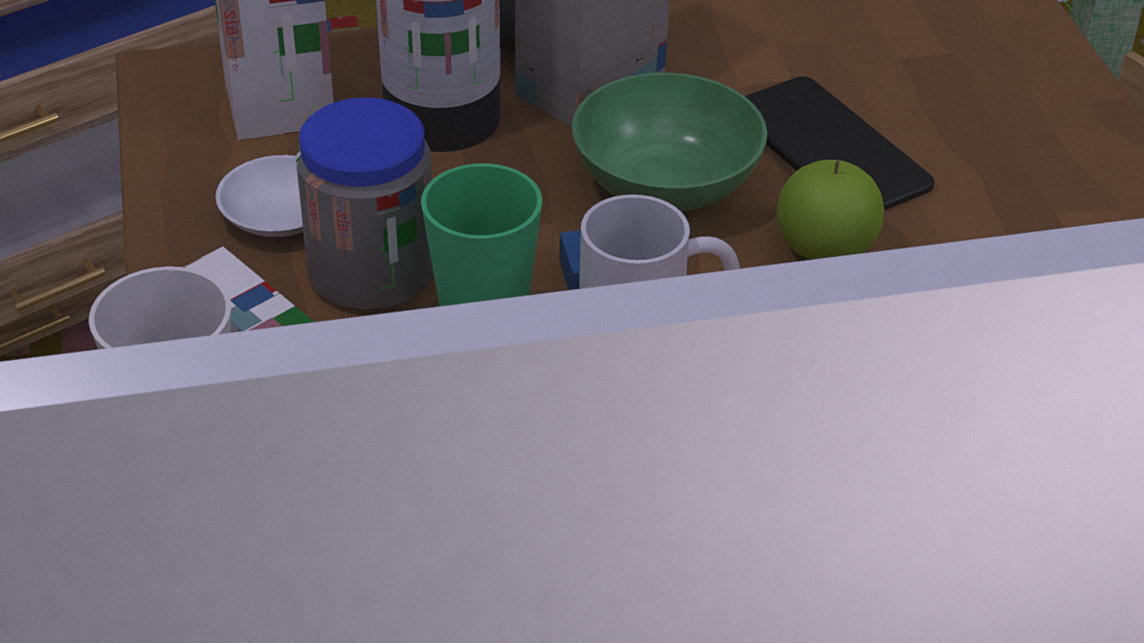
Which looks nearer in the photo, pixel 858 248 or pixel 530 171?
pixel 858 248

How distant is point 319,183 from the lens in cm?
116.1

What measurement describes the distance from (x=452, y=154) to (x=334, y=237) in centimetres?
19.9

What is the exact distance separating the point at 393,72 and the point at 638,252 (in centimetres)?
26.6

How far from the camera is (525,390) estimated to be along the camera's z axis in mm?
534

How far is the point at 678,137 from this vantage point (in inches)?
53.50

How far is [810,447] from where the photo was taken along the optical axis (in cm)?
57.7

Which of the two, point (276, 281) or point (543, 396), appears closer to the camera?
point (543, 396)

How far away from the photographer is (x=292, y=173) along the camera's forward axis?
1316 mm

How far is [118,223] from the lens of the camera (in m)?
2.249

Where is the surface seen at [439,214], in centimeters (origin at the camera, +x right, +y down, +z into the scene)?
(-8.4, -6.8, 116.4)

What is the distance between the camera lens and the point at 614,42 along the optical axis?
135.8cm

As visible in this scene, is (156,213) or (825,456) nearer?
(825,456)

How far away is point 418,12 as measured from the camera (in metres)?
1.277

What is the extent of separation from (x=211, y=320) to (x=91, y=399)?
2.026 feet

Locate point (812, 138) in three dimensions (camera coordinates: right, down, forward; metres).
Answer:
(0.179, -0.136, 1.363)

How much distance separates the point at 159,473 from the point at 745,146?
0.853m
